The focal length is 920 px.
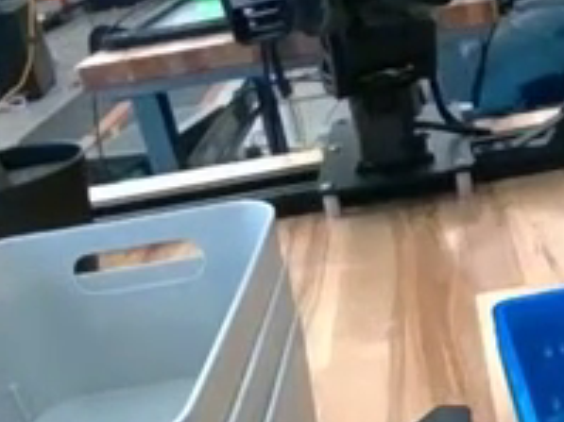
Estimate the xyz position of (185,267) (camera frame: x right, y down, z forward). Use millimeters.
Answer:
(-39, 26, 424)

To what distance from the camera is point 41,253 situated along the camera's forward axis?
16.96 inches

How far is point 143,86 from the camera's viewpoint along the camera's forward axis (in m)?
1.715

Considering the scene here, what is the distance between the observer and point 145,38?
1795 mm

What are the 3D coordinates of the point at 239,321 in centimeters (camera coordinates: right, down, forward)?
(-1.2, 3.7, 31.3)

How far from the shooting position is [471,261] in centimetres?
60.1

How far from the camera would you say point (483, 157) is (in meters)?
0.742

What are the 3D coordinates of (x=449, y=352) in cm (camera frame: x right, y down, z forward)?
(9.1, 7.8, 49.8)

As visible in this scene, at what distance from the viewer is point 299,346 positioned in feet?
1.321

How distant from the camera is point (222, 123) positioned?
91.13 inches

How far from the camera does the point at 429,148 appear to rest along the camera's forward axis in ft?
2.531

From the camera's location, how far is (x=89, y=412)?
44.0cm

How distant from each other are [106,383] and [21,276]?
6.1 centimetres

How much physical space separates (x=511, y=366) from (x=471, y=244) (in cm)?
29.6
